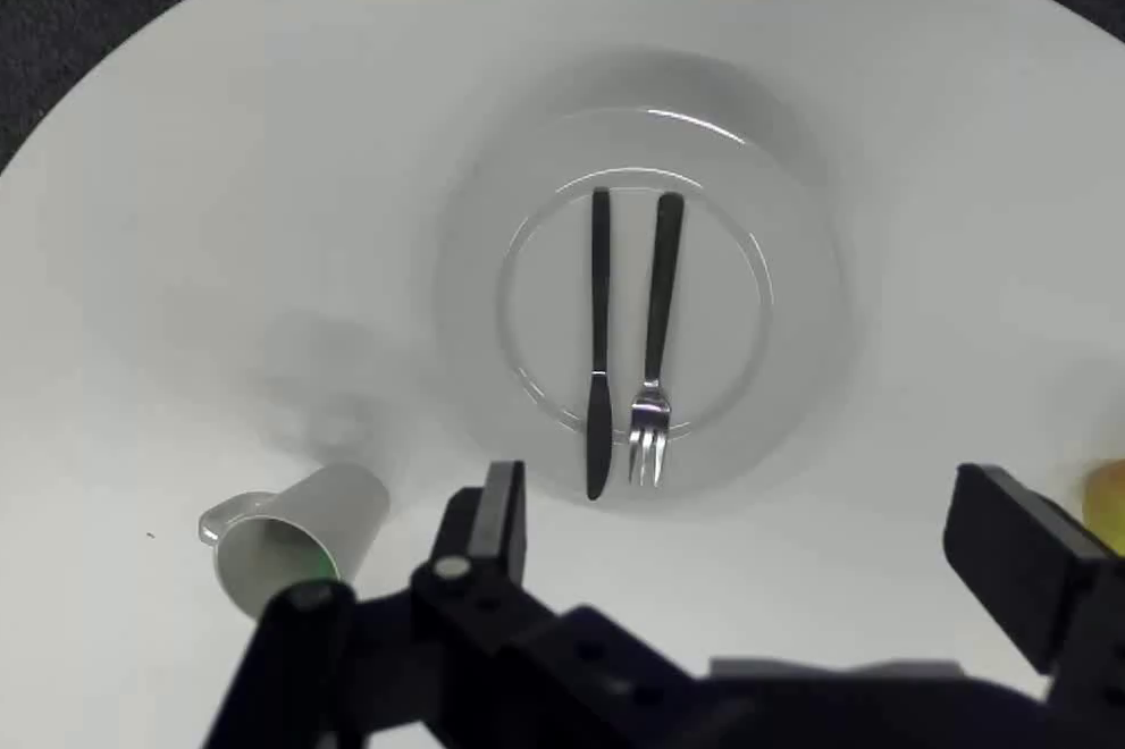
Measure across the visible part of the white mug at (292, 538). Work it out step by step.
Real size: about 12.4 cm
Endpoints: (214, 569), (389, 500)
Apparent size = sqrt((389 - 214)^2 + (569 - 500)^2) = 188 px
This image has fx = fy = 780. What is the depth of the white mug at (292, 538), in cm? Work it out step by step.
Depth = focal length * real size / apparent size = 780 * 12.4 / 188 = 51.4 cm
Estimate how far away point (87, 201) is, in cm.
54.9
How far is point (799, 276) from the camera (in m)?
0.47
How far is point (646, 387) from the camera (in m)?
0.51
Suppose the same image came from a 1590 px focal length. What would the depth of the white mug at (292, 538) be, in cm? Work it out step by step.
Depth = focal length * real size / apparent size = 1590 * 12.4 / 188 = 104.9 cm
